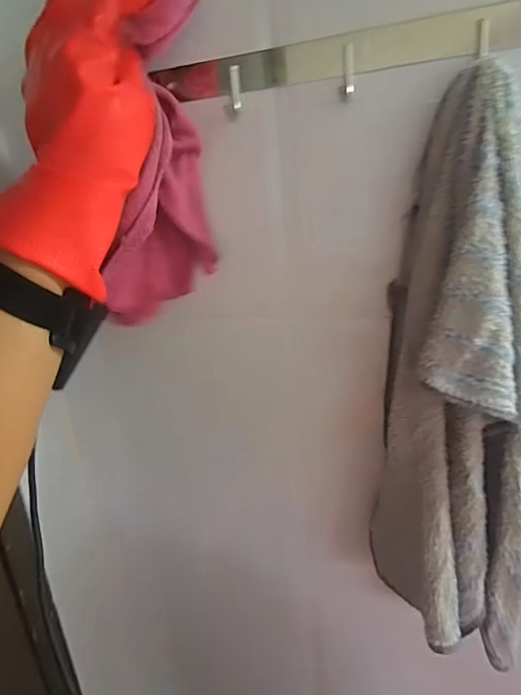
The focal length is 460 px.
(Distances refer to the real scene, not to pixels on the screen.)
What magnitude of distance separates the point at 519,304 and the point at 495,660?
284 mm

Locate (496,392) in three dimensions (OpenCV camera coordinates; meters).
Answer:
(0.141, 0.025, 0.297)

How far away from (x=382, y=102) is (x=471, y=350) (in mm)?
175

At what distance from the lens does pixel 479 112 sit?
272mm

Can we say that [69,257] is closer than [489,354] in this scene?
Yes

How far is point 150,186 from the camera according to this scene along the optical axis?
0.950ft

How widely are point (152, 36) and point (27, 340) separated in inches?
8.23

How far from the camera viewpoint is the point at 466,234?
28.2 centimetres

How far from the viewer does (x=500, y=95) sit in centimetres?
26.9

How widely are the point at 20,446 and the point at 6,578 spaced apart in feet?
0.84

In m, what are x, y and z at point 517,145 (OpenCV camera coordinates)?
(0.148, -0.119, 0.277)

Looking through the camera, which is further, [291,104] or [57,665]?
[57,665]

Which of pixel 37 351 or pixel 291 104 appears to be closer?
pixel 37 351

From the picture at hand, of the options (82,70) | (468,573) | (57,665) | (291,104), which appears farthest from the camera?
(57,665)

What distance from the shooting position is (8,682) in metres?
0.42

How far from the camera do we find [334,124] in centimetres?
32.4

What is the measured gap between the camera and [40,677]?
475 millimetres

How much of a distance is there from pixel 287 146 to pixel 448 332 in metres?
0.17

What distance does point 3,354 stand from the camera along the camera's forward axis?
0.748 feet

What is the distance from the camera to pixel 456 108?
0.927 ft

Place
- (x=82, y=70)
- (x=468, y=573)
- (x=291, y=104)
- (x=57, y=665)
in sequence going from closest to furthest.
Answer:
1. (x=82, y=70)
2. (x=291, y=104)
3. (x=468, y=573)
4. (x=57, y=665)

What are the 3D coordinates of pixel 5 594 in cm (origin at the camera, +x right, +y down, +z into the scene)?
(-23.6, 22.5, 41.9)

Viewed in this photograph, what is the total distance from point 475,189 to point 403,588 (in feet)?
1.09
